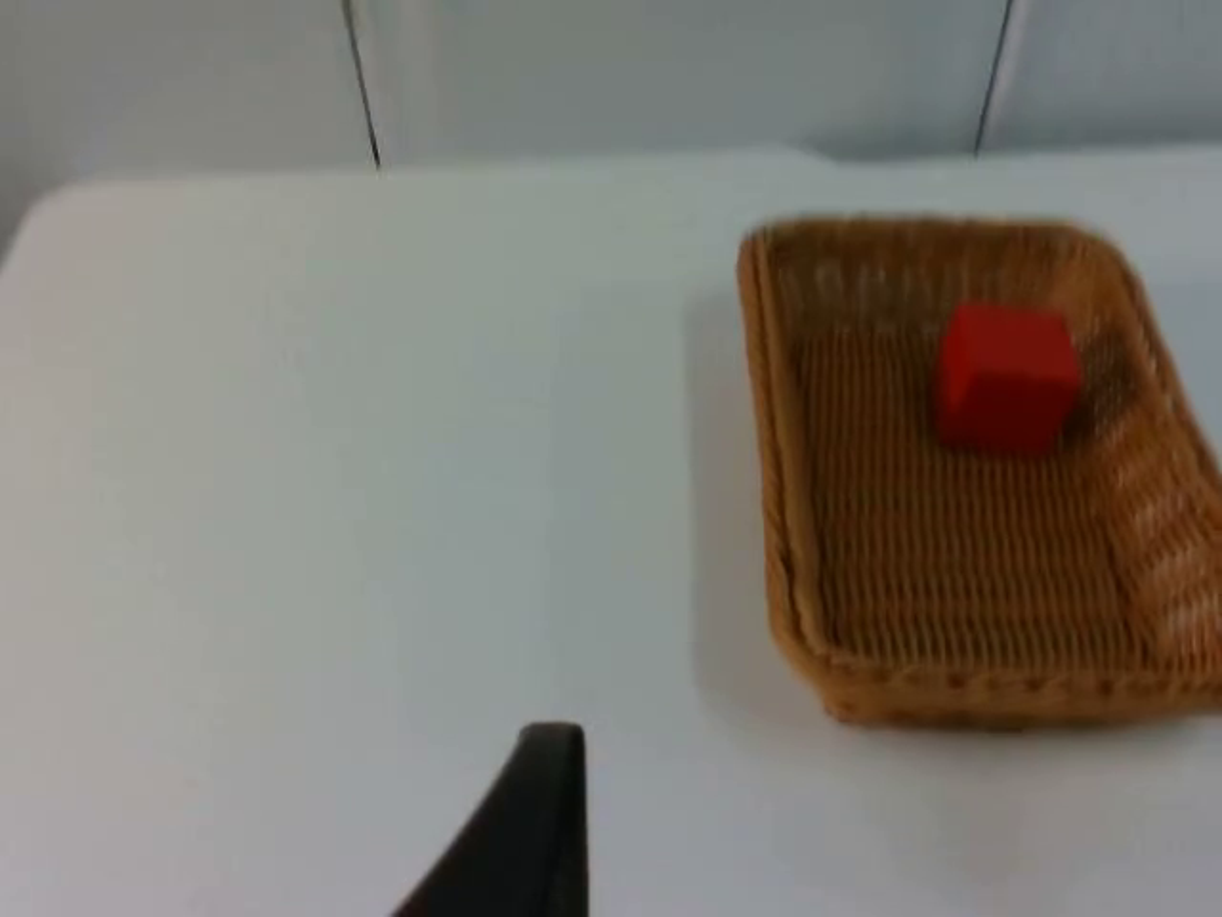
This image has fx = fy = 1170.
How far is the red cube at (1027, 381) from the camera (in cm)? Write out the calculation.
Real size ≈ 6.3 cm
Edge pixels: (938, 371), (1079, 388)
Apparent size = √((1079 − 938)² + (388 − 371)²) = 142 px
Distance = focal length × real size ÷ apparent size = 1170 × 6.3 ÷ 142 = 51.9 cm
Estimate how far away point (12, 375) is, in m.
0.613
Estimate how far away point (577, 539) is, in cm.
53.3
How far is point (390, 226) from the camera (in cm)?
71.4
